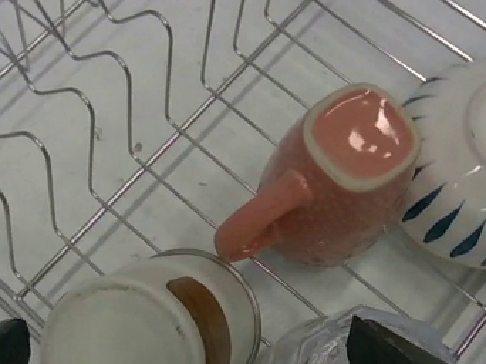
Prompt: Can you estimate how wide the pink mug actually is in inches? Number only.
Response: 2.4

Prompt: distance from camera to the pink mug in inches? Number only.
Response: 8.4

